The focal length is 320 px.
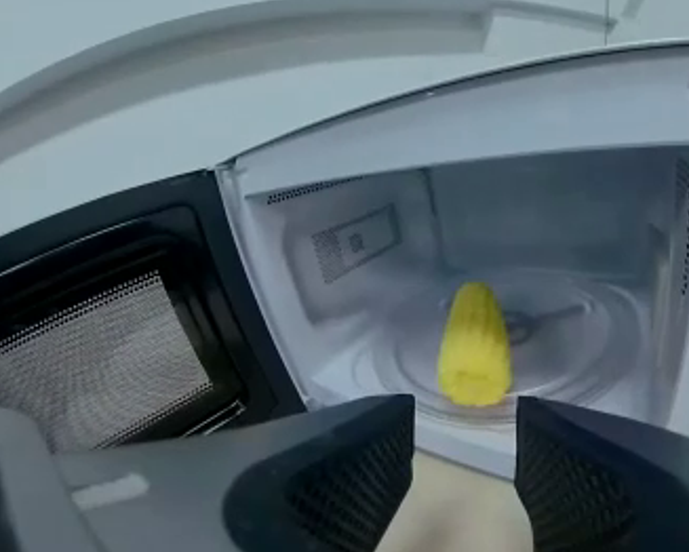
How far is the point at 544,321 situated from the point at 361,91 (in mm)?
975

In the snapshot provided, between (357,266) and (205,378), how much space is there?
0.19 meters

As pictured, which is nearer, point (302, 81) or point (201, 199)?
point (201, 199)

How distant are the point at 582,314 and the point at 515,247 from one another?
14.8cm

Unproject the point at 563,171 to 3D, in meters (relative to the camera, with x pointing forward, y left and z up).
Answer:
(0.286, -0.241, 0.120)

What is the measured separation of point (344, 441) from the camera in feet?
0.26

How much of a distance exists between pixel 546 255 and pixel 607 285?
0.09 metres

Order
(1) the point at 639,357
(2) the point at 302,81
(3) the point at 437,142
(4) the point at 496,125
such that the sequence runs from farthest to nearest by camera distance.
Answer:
(2) the point at 302,81, (1) the point at 639,357, (3) the point at 437,142, (4) the point at 496,125

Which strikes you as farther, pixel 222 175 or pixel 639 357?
pixel 222 175

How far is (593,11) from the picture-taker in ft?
2.44

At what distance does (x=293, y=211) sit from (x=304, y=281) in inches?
2.61

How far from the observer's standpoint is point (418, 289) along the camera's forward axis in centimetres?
42.2

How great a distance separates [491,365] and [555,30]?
135.2 centimetres

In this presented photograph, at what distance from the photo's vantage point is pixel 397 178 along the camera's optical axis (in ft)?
1.29

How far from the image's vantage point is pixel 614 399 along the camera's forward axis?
0.16 meters

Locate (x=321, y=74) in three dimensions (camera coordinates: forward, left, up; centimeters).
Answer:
(94.6, 11.2, 63.3)

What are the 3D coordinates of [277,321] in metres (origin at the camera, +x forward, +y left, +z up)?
(0.296, 0.060, -0.040)

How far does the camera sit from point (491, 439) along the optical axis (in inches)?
7.29

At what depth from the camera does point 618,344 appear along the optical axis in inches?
7.67

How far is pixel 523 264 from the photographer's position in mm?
368

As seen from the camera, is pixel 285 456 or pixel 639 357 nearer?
pixel 285 456

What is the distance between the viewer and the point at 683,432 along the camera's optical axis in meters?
0.08

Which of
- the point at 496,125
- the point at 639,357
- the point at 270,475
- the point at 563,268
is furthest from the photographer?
the point at 563,268
